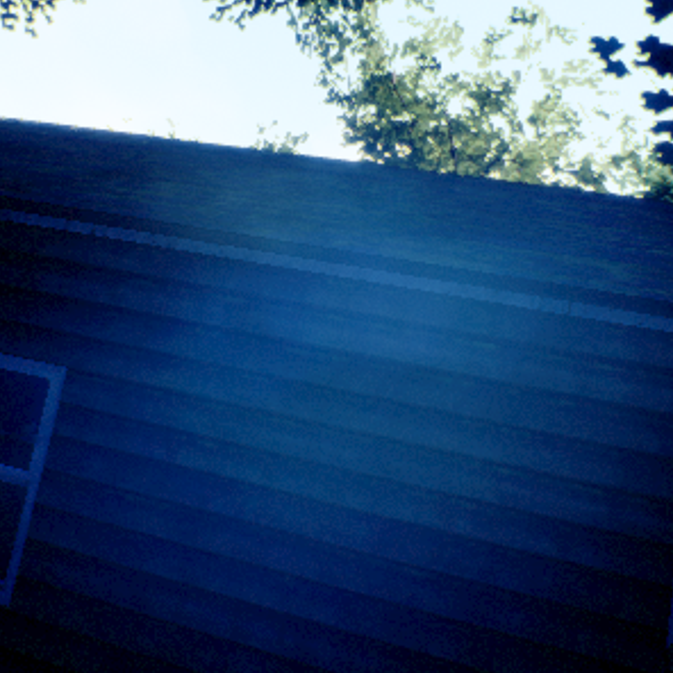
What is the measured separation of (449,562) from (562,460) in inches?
35.6

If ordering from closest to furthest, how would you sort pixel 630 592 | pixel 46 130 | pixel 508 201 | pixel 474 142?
pixel 630 592, pixel 508 201, pixel 46 130, pixel 474 142

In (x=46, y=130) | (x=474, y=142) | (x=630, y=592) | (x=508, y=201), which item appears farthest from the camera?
(x=474, y=142)

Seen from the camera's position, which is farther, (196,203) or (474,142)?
(474,142)

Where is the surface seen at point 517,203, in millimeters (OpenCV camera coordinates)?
(1698, -1268, 6811)

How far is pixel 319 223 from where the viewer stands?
411 centimetres

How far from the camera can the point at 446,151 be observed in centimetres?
3042

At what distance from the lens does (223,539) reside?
4796 millimetres

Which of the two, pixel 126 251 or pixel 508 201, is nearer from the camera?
pixel 126 251

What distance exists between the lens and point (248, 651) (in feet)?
15.5

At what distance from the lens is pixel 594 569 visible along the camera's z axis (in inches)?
172

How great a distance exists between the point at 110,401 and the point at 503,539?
2685 mm

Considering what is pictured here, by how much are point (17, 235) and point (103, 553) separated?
233 cm

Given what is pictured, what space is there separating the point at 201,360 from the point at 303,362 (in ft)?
2.32

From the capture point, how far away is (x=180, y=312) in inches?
196

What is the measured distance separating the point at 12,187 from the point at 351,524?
2861mm

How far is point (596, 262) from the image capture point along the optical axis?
154 inches

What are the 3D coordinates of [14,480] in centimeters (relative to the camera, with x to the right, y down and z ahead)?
(-224, 98, 515)

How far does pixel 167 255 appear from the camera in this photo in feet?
16.5

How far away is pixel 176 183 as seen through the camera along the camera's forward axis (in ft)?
17.3

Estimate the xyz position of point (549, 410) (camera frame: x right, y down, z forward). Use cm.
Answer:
(126, 42, 447)

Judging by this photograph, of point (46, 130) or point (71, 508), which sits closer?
point (71, 508)

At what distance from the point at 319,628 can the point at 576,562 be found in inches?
61.7
